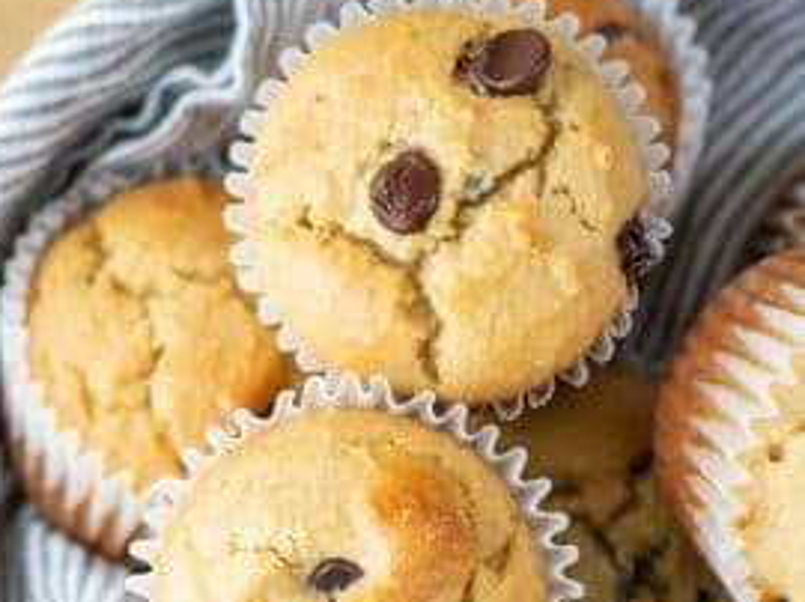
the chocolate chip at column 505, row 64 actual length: 15 millimeters
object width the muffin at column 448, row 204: 65 millimeters
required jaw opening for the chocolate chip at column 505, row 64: 10 millimeters
